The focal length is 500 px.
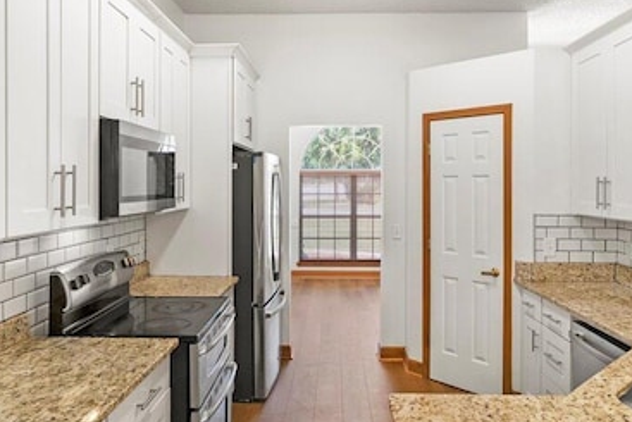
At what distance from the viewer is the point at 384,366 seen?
4.37m

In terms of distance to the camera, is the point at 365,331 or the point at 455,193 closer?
the point at 455,193

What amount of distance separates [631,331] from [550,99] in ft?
5.73

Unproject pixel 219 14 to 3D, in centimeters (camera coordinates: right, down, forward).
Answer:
(-87, -178, 447)

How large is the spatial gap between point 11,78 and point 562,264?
3.36m

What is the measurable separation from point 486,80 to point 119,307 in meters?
2.89

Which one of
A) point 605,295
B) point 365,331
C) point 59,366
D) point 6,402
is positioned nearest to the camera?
point 6,402

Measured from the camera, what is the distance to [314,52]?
14.7 ft

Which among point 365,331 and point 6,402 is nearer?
point 6,402

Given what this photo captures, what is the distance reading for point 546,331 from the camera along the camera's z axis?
3.10 meters

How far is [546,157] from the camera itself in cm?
344

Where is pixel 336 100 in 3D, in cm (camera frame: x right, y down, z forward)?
(19, -100, 449)

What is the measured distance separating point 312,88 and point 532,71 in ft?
6.16

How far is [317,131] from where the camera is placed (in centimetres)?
921

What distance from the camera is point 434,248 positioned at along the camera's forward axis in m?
4.01

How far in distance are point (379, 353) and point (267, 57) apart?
2.85 metres

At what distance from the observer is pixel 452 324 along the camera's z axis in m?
3.90

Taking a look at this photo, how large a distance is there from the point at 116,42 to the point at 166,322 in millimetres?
1327

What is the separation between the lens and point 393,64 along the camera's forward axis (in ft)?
14.6

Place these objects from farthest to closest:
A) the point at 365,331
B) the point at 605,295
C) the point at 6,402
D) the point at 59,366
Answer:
the point at 365,331, the point at 605,295, the point at 59,366, the point at 6,402

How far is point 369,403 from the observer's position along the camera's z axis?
3.62 meters

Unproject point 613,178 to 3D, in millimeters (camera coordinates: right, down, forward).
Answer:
(1766, -197, 2942)

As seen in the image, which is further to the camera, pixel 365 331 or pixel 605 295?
pixel 365 331
